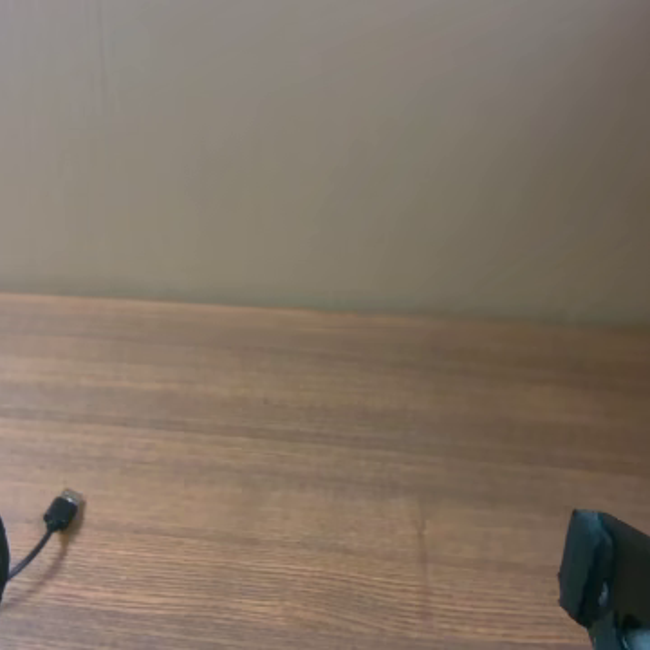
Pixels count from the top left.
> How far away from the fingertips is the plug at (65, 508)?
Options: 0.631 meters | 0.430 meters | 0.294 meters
0.294 meters
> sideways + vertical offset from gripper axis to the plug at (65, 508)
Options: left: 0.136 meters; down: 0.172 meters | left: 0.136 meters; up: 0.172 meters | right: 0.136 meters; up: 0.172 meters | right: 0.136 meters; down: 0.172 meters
left: 0.136 meters; down: 0.172 meters
